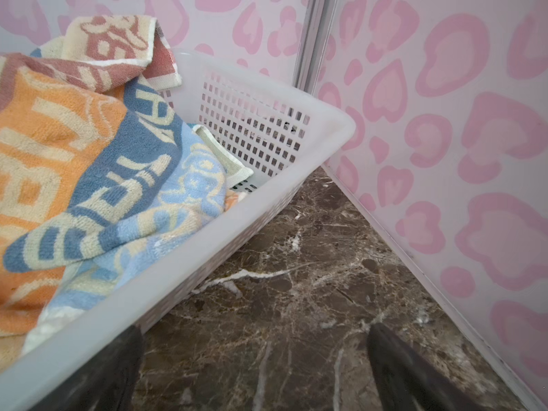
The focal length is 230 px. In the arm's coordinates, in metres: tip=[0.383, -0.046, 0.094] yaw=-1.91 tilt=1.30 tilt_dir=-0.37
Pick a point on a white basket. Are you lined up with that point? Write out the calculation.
White basket: pixel (279, 129)
Going straight down, the gripper lands at: (241, 389)
Offset right in the image ≈ 0.035 m
Offset up in the image ≈ 0.214 m
Image right, in the arm's axes = (cos(yaw), sin(yaw)) = (cos(-1.91), sin(-1.91)) = (-0.333, -0.943)
Image up, in the arm's axes = (-sin(yaw), cos(yaw)) = (0.943, -0.333)
Move = offset right × image right + offset up × image up = 0.035 × (-0.333, -0.943) + 0.214 × (0.943, -0.333) = (0.190, -0.104) m
Target = tip + move = (0.383, -0.046) + (0.190, -0.104) = (0.573, -0.150) m
Length of the move = √(0.190² + (-0.104)²) = 0.217 m
Lined up (within 0.02 m)? 0.217 ≥ 0.02, so no
